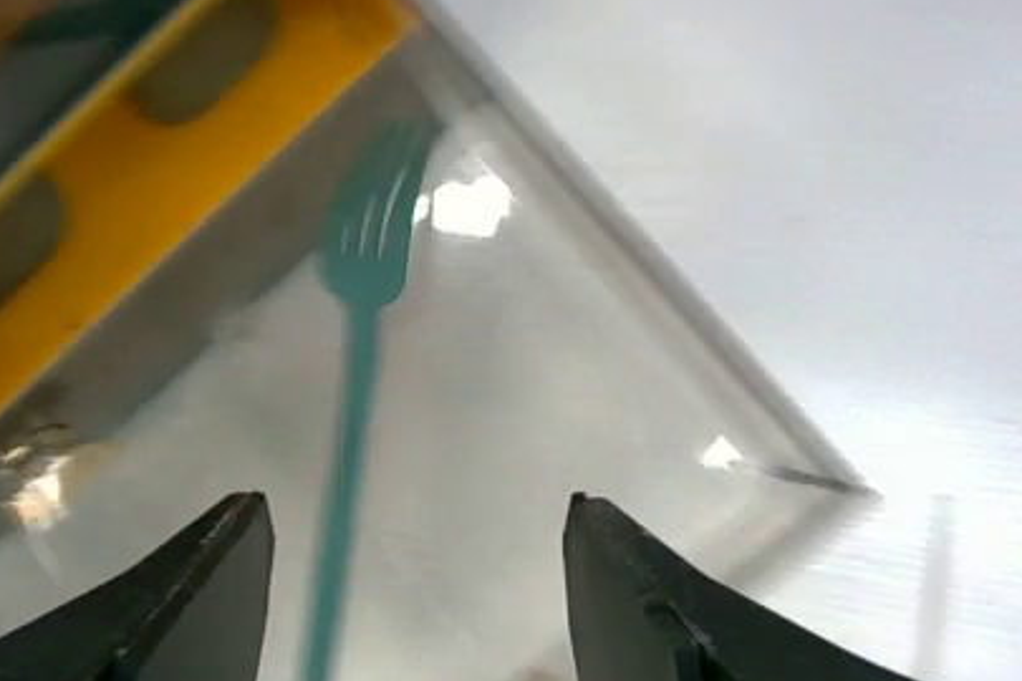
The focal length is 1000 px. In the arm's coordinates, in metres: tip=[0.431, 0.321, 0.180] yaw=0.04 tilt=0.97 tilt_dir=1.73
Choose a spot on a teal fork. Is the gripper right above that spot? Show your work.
Teal fork: at (352, 412)
Spot straight below the gripper: (519, 498)
Error right in the image ≈ -0.054 m
Error up in the image ≈ 0.028 m
Image right, in the arm's axes = (cos(yaw), sin(yaw)) = (cos(0.04), sin(0.04)) = (0.999, 0.040)
Image up, in the arm's axes = (-sin(yaw), cos(yaw)) = (-0.040, 0.999)
Move = error right × image right + error up × image up = -0.054 × (0.999, 0.040) + 0.028 × (-0.040, 0.999) = (-0.055, 0.026) m
Target = tip + move = (0.431, 0.321) + (-0.055, 0.026) = (0.376, 0.347) m
Distance to move = √((-0.055)² + 0.026²) = 0.061 m
Lined up (within 0.02 m)? 0.061 ≥ 0.02, so no
